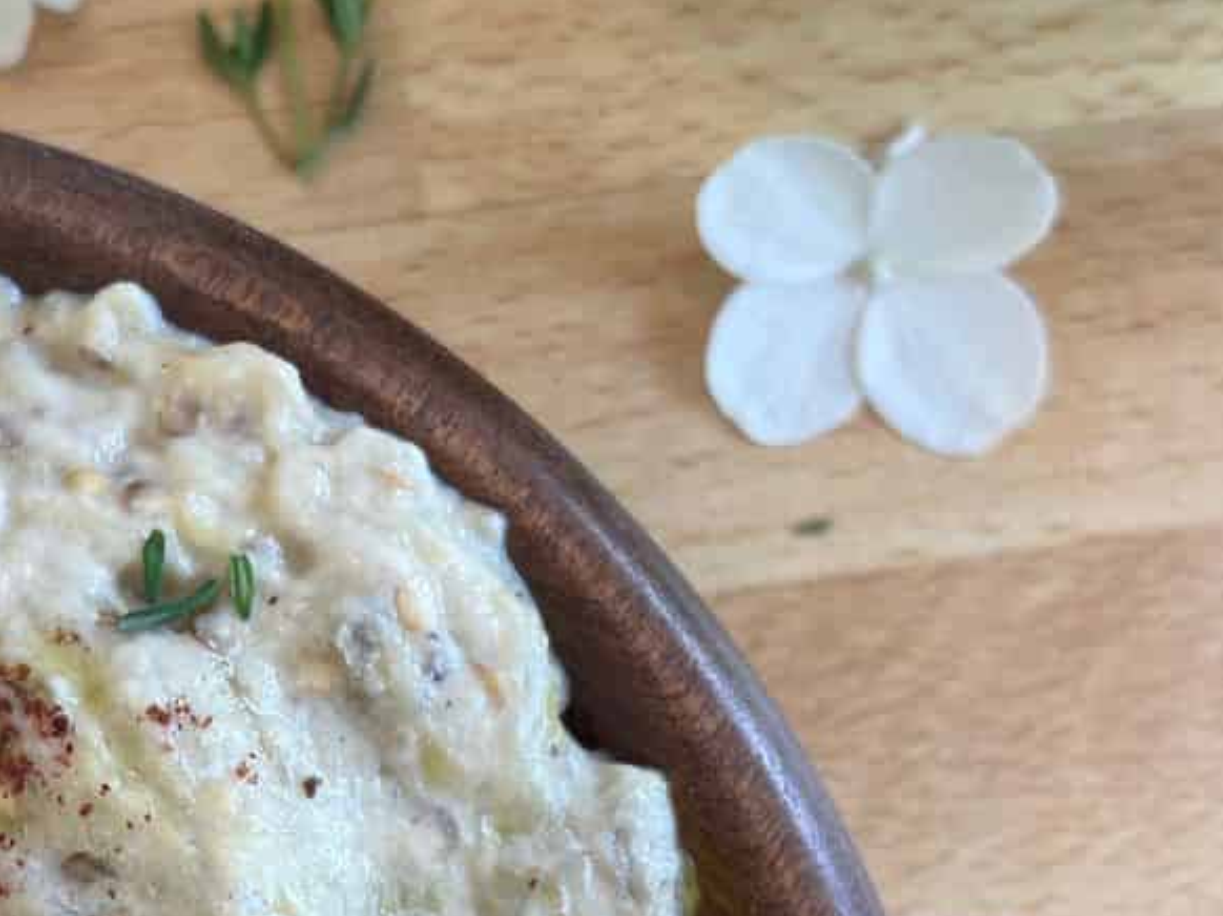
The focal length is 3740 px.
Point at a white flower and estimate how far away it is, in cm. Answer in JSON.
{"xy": [879, 286], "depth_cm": 32.3}
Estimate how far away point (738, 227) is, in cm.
32.6
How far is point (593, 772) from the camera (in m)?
0.280
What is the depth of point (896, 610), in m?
0.326
